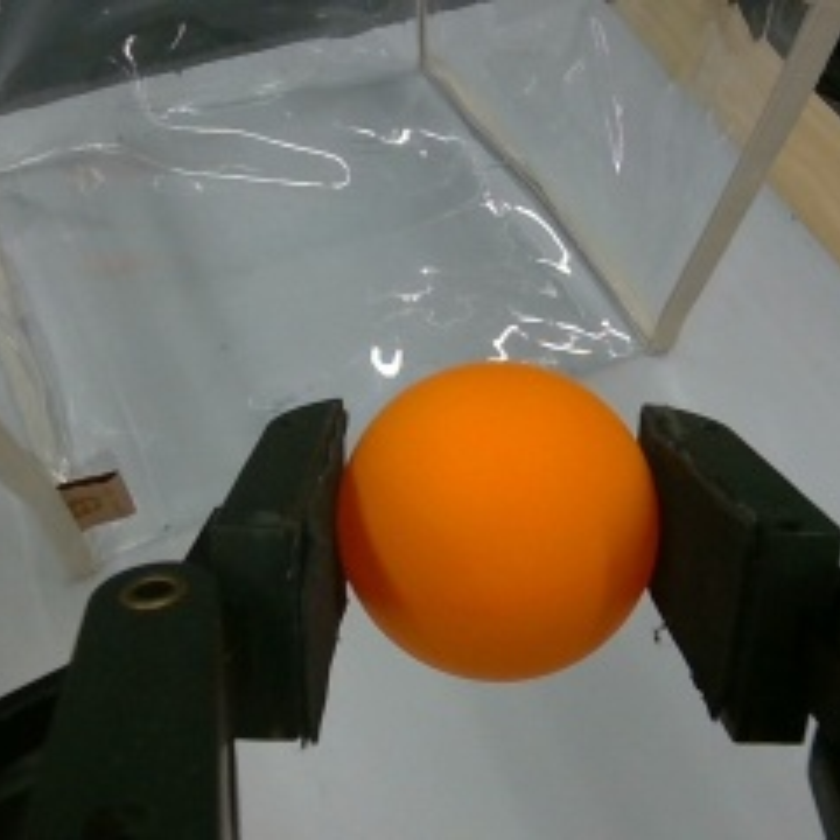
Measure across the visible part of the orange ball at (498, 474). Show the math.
Actual size ≈ 3.8 cm
Edges: (498, 362), (498, 680)
Size in pixels = 680 - 362 = 318 px
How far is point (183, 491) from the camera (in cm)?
28.0
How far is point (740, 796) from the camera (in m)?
0.242
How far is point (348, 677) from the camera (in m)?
0.252
